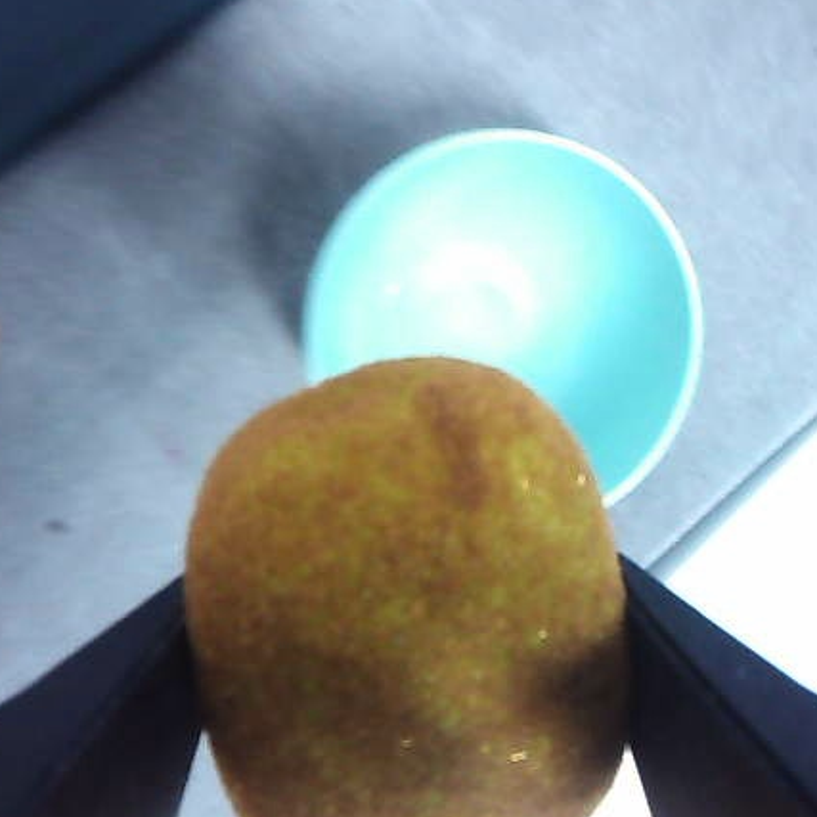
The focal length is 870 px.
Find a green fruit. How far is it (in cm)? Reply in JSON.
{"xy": [406, 592], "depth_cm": 8.7}
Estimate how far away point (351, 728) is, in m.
0.08
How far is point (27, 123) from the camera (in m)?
0.28
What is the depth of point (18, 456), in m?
0.29
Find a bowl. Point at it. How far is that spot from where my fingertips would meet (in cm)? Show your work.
Where the fingertips would meet: at (421, 582), depth ~ 12.3 cm
Bowl: at (504, 247), depth ~ 31.3 cm
Forward = object depth - fingertip depth = 31.3 - 12.3 = 19.0 cm
Right of the fingertips ~ 3.2 cm
Down from the fingertips ~ -7.5 cm
Distance = sqrt(forward**2 + right**2 + down**2) = sqrt(19.0**2 + 3.2**2 + (-7.5)**2) = 20.7 cm
